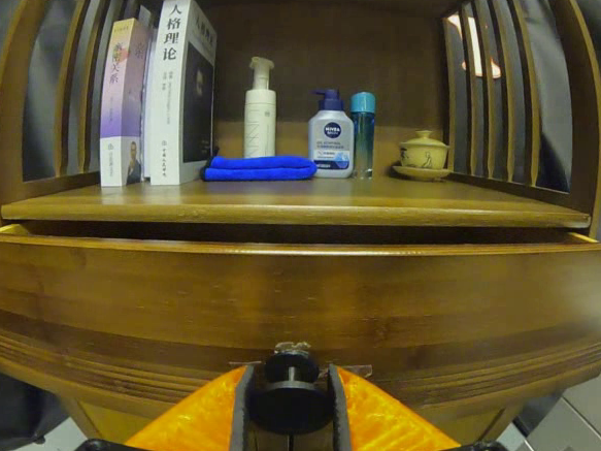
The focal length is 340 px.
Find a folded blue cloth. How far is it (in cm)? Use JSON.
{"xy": [259, 167], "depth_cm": 38.5}
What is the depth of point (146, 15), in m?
0.43
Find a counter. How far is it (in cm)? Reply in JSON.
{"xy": [292, 205], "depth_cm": 21.8}
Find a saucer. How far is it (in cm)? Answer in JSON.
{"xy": [422, 173], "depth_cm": 44.1}
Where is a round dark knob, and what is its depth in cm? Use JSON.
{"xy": [290, 397], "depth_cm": 11.7}
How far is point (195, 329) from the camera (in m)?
0.15
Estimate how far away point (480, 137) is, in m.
0.42
